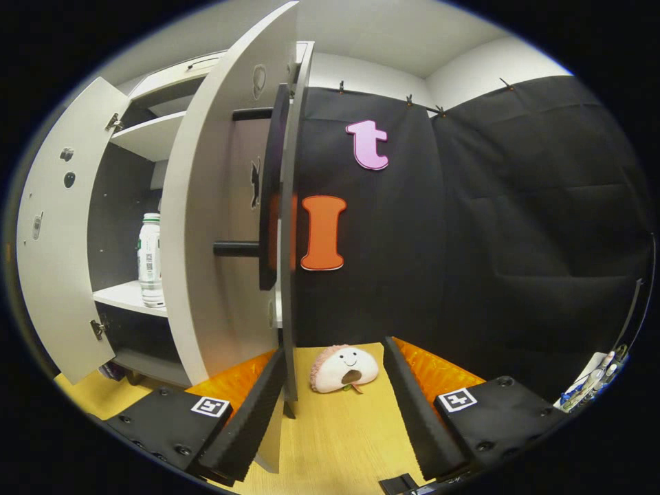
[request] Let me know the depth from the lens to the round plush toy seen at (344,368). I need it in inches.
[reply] Depth: 20.5 in.
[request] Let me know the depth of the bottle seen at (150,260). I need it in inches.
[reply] Depth: 12.2 in.
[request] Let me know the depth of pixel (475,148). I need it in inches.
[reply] Depth: 29.7 in.
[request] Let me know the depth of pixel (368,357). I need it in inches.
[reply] Depth: 22.1 in.
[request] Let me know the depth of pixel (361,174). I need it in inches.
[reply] Depth: 34.1 in.
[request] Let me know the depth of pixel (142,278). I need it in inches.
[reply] Depth: 12.0 in.
